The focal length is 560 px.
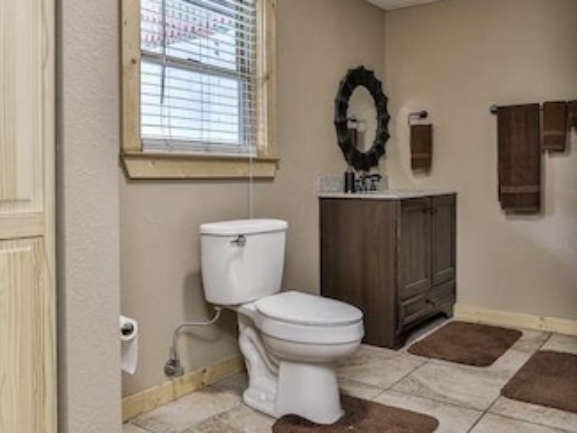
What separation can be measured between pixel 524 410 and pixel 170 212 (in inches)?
71.7

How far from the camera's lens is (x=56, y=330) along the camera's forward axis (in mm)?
1553

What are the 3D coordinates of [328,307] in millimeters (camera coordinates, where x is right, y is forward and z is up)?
(180, 2510, -395)

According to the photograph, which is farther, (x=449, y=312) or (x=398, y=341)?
(x=449, y=312)

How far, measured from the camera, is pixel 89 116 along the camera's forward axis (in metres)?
1.56

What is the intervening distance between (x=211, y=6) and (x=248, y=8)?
0.28 meters

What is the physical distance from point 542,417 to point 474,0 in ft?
9.08

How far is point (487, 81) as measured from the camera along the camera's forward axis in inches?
151

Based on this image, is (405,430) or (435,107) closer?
(405,430)

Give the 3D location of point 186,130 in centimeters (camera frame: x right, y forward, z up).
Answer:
(-49, 271, 42)

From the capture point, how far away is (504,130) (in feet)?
12.1

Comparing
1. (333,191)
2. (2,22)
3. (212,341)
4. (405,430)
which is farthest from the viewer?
(333,191)

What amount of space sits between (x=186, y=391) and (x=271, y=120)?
57.7 inches

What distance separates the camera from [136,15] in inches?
93.1

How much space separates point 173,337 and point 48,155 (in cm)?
140

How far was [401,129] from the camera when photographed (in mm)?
4210

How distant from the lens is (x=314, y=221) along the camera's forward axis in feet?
11.6

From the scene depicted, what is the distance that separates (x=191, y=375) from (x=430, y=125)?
7.98 ft

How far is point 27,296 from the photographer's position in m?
1.48

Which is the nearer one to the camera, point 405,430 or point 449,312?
point 405,430

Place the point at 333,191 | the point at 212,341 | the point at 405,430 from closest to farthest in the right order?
the point at 405,430
the point at 212,341
the point at 333,191

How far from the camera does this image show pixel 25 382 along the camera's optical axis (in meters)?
1.49

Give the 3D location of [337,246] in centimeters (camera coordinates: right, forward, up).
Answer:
(31, 351, -18)
